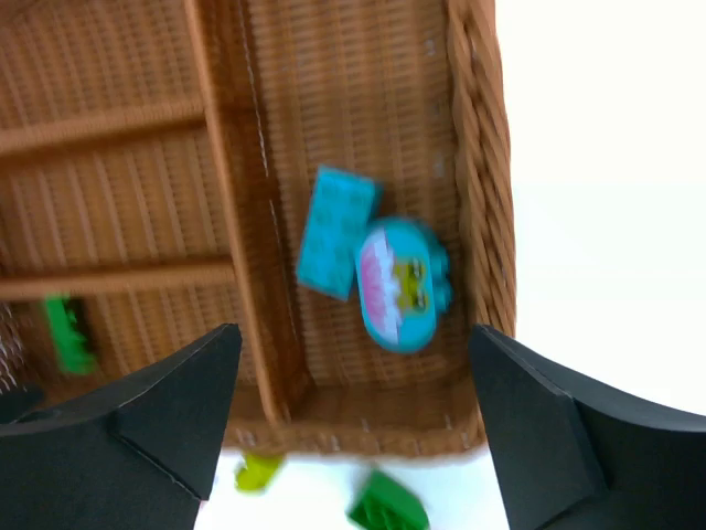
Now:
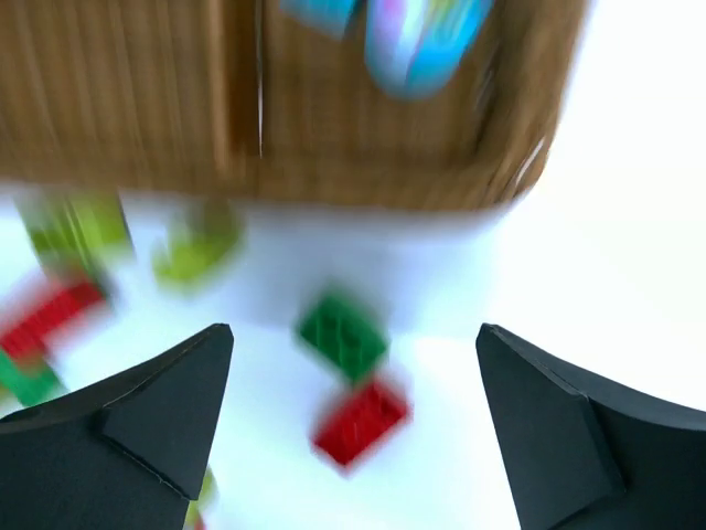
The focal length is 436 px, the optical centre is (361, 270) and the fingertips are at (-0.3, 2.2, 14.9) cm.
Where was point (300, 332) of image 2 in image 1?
[352, 516]
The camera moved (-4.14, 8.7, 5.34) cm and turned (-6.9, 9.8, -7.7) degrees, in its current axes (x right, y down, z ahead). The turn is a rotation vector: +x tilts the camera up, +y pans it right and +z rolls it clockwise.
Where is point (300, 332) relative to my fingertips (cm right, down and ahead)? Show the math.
Match in image 1: (352, 516)
Lens distortion: small
Corrected for the turn = (352, 516) rotated by (6.9, -9.8, 7.7) degrees = (251, 448)
Disparity in y = 448 - 332 = 116 px
Pixels from centre = 448 - 270 = 178 px
Depth = (focal length × move down - pixels from centre × move ahead) / disparity = (436 × 8.7 - 178 × 5.34) / 116 = (3793.2 - 950.52) / 116 = 2842.68 / 116 = 24.5 cm
Right of the camera = (x - centre x) × depth / focal length = (300 - 361) × 24.5 / 436 = -3.4 cm
Down from the camera = (y - centre y) × depth / focal length = (332 - 270) × 24.5 / 436 = 3.5 cm
From the fingertips = (right, down, depth) - fingertips = (-3.4, 3.5, 24.5) - (-0.3, 2.2, 14.9) = (-3.1, 1.3, 9.6) cm
Would closing now pinch that exact spot? no
